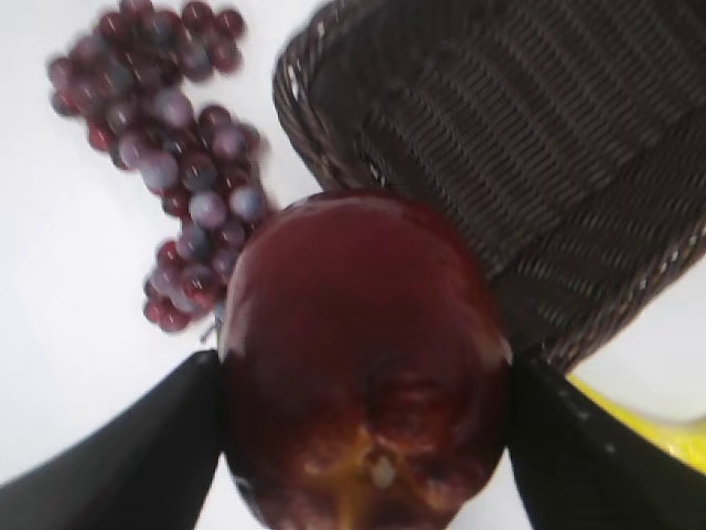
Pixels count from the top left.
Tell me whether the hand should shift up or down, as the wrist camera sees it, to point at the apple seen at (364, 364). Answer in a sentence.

The gripper, to aim squarely at the apple seen at (364, 364), must move in the image up.

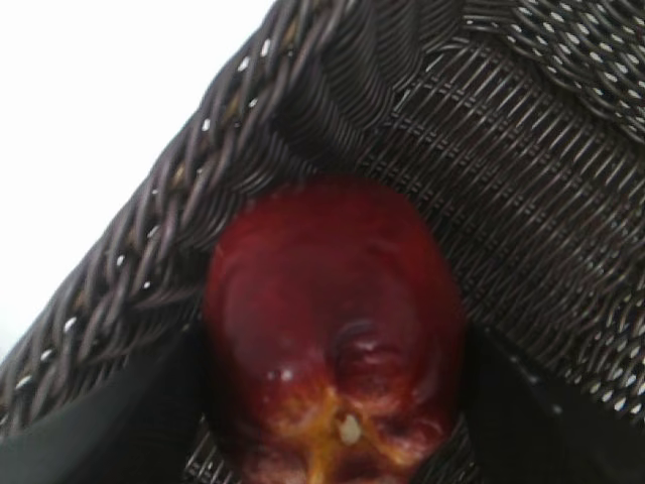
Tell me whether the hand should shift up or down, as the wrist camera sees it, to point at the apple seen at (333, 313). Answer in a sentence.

The gripper, to aim squarely at the apple seen at (333, 313), must move in the image up.

